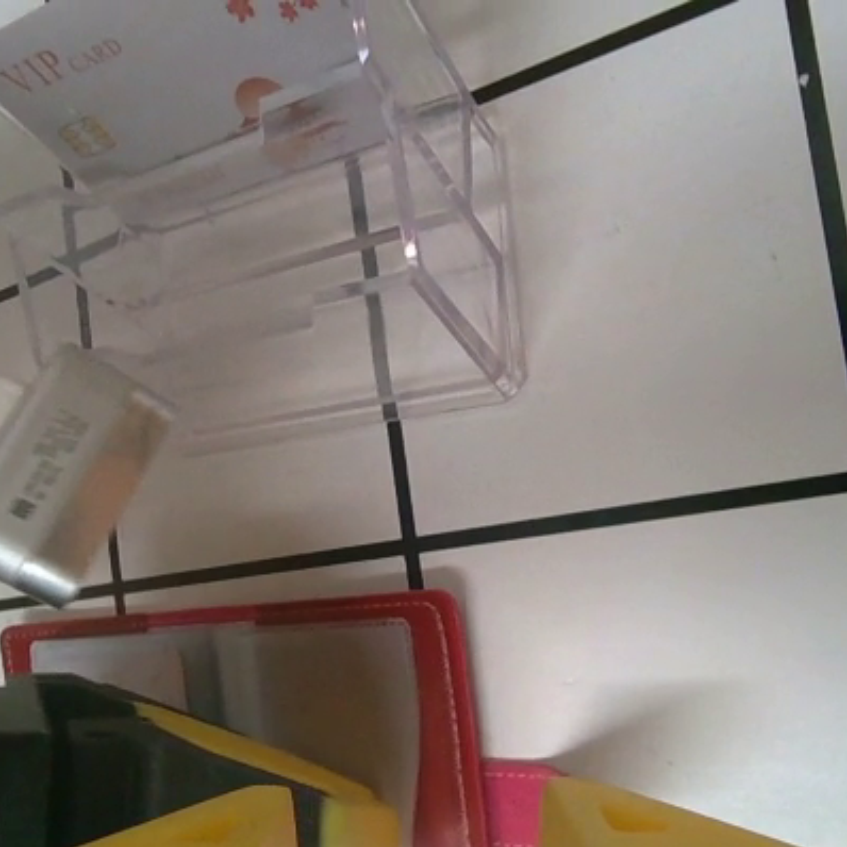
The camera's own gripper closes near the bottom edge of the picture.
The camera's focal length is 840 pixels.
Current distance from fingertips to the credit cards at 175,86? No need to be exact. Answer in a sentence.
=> I'd put it at 16 centimeters.
